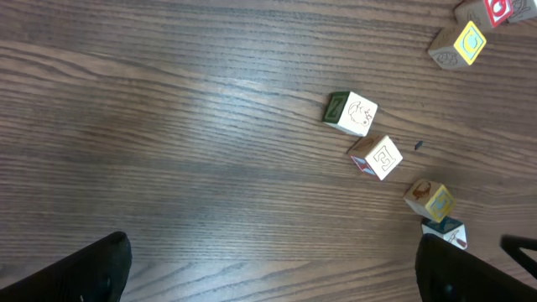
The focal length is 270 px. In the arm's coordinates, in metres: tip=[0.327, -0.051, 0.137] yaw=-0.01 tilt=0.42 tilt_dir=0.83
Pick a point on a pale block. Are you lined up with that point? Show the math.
Pale block: at (428, 197)
Spot straight below the gripper: (219, 166)
Offset right in the picture ≈ 0.203 m
Offset up in the picture ≈ -0.036 m
Picture right, in the arm's axes = (cos(yaw), sin(yaw)) = (cos(-0.01), sin(-0.01)) = (1.000, -0.010)
Picture up, in the arm's axes = (-sin(yaw), cos(yaw)) = (0.010, 1.000)
Move = offset right * picture right + offset up * picture up = 0.203 * (1.000, -0.010) + (-0.036) * (0.010, 1.000) = (0.203, -0.038) m
Goal = tip + move = (0.327, -0.051) + (0.203, -0.038) = (0.530, -0.089) m
Distance to move = sqrt(0.203^2 + (-0.038)^2) = 0.207 m
Lined up (within 0.02 m)? 0.207 >= 0.02, so no
